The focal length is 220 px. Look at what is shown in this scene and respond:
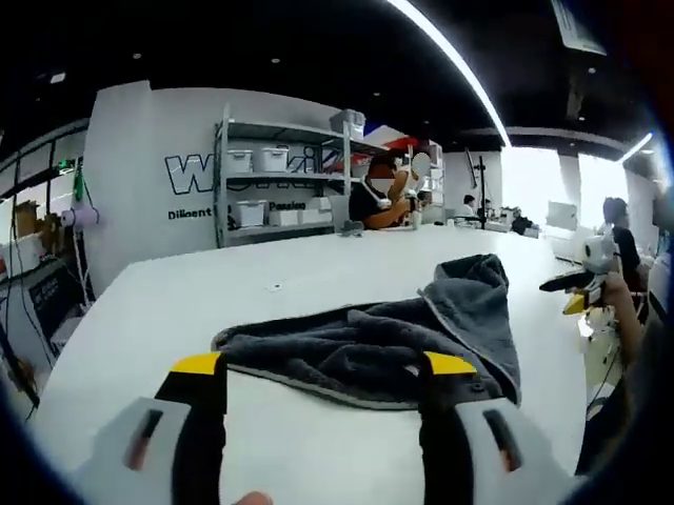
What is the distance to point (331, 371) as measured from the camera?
19.8 cm

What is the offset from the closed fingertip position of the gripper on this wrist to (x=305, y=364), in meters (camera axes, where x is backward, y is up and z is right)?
(-0.085, -0.065, -0.024)

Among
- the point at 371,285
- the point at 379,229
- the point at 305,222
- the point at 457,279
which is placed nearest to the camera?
the point at 457,279

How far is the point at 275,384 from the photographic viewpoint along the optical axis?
0.20m

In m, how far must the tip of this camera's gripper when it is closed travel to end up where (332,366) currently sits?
0.10

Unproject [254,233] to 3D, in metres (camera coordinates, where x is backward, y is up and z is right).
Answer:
(-2.123, 0.211, -0.776)

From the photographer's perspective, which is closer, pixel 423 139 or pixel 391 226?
pixel 391 226

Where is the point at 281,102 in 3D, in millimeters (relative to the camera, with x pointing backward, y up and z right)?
(-2570, 2166, -715)

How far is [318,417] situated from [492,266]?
1.271 ft

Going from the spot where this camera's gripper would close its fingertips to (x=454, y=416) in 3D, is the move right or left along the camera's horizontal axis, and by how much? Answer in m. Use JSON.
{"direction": "right", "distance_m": 0.044}

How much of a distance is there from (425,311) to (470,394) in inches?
10.12

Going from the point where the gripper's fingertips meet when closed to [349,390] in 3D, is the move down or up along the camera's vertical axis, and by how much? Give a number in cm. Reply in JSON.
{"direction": "down", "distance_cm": 8.0}

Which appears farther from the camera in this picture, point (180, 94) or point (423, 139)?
point (423, 139)

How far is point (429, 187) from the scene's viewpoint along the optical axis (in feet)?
13.94

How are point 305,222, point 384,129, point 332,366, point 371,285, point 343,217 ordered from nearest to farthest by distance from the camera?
point 332,366, point 371,285, point 343,217, point 305,222, point 384,129

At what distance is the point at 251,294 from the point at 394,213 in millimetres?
1214

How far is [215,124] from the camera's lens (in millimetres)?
2098

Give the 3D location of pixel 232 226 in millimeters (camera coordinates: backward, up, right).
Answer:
(-2161, 288, -1049)

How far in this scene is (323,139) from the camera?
270.9 centimetres

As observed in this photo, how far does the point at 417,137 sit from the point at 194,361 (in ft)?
19.34

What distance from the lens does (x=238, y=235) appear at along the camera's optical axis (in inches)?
80.18

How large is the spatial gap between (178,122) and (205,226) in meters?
1.37

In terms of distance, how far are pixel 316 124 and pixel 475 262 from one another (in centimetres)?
333.4

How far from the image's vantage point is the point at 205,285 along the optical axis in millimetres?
489

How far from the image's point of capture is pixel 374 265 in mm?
646

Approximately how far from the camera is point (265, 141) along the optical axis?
249.7 centimetres

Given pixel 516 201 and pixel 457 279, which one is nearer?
pixel 457 279
